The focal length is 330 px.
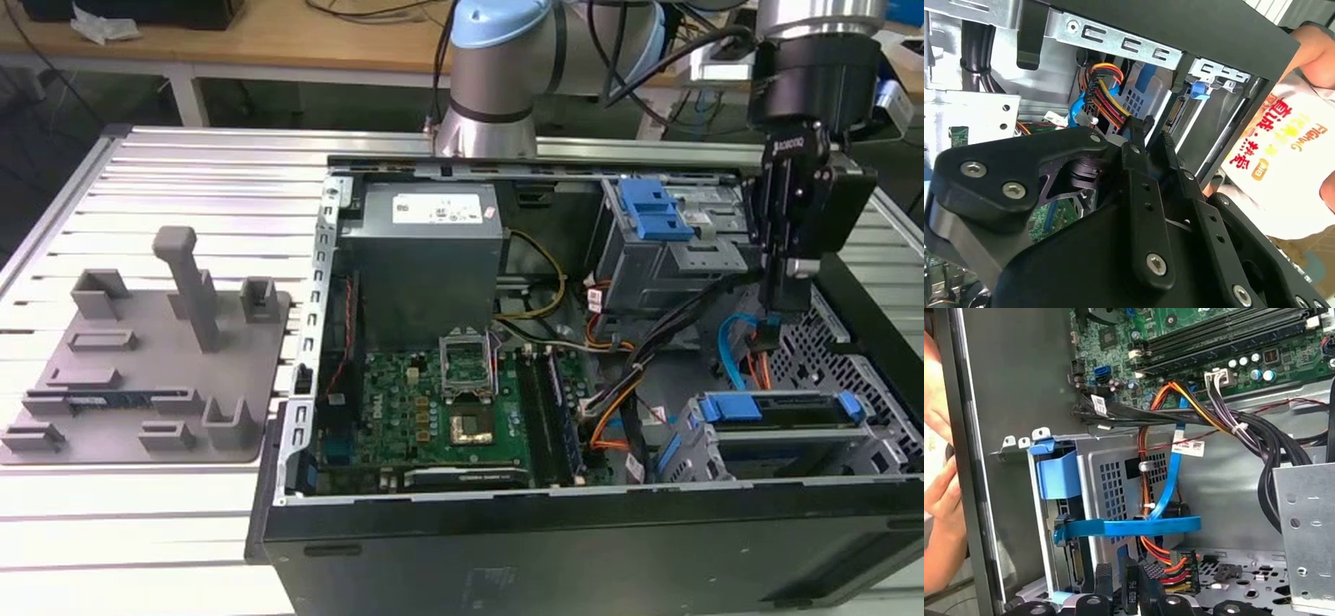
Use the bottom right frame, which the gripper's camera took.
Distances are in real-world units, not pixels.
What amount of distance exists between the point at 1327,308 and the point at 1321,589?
7.56 inches

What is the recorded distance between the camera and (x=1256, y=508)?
0.997 feet

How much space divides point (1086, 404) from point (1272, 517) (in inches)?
7.00

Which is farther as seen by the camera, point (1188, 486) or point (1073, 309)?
point (1073, 309)

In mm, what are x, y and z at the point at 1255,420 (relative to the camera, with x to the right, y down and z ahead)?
(86, -28, 231)

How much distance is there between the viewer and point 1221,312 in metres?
0.28

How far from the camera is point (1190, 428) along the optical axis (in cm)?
27.6

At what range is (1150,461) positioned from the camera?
0.917 ft

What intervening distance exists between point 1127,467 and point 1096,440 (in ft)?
0.13

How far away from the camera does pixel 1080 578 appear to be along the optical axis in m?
0.22

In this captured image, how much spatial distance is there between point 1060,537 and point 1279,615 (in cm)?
15.1

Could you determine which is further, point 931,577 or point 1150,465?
point 931,577

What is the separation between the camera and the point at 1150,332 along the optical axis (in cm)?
31.8

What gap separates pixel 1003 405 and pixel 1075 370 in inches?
4.64

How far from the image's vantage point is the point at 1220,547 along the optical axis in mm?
326

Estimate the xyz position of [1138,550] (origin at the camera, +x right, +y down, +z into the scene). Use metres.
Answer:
(0.007, 0.068, 0.255)

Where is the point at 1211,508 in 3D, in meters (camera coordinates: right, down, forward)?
(0.079, 0.045, 0.325)

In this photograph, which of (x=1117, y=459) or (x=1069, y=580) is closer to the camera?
(x=1069, y=580)

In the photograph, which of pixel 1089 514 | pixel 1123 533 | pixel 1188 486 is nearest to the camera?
pixel 1123 533

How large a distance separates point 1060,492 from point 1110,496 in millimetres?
41

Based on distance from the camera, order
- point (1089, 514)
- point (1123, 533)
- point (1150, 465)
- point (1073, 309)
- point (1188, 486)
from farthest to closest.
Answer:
point (1073, 309) > point (1188, 486) > point (1150, 465) > point (1089, 514) > point (1123, 533)

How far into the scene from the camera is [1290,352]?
25.8 cm

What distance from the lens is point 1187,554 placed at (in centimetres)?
20.9
